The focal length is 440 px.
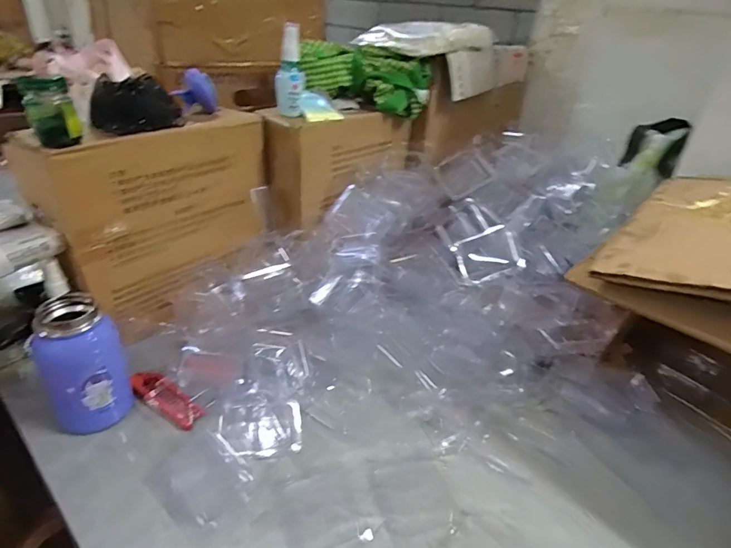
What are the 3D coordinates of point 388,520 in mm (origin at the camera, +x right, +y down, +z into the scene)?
(22, 236, 423)

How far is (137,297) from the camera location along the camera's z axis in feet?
1.93

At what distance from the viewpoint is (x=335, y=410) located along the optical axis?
533 mm

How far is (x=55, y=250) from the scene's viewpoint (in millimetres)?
512

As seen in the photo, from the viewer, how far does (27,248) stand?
0.49 meters

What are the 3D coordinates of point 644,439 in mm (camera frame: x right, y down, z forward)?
(328, 194, 519)

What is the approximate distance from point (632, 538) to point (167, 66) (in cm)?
87.5

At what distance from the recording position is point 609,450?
50.7 centimetres

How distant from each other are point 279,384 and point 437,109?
0.56m

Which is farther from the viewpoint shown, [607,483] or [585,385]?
[585,385]

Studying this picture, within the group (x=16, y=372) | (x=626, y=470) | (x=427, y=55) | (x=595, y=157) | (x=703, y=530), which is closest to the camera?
(x=703, y=530)

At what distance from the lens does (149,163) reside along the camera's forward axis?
537 millimetres

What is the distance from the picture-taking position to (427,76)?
74.6 cm

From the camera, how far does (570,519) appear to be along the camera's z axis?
43.7 cm

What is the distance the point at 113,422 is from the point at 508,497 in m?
0.43

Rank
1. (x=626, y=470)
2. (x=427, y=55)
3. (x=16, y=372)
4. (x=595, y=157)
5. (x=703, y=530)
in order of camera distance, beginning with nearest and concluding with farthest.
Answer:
(x=703, y=530) < (x=626, y=470) < (x=16, y=372) < (x=427, y=55) < (x=595, y=157)

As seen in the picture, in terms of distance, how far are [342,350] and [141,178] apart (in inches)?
12.84

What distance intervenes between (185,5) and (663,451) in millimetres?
909

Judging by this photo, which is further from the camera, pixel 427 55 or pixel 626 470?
pixel 427 55

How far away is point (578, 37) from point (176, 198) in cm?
84.3

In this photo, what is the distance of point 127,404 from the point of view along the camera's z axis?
0.49m

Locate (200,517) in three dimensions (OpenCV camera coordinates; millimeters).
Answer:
(-154, 227, 412)

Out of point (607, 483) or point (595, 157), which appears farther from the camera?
point (595, 157)
